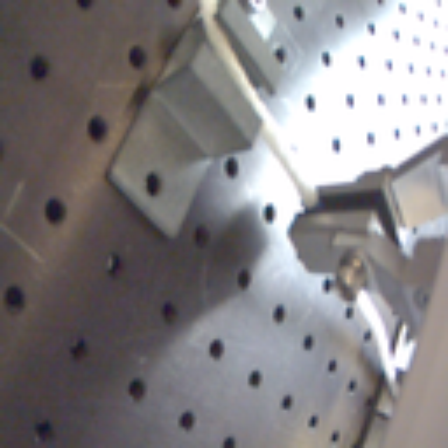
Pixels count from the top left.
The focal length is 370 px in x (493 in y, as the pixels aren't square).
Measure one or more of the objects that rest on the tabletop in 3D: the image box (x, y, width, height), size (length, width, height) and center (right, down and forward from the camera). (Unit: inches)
- gray metal bracket: [108, 24, 151, 214], [2.0, 1.1, 1.1], [-0.4, -1.0, 4.6] in

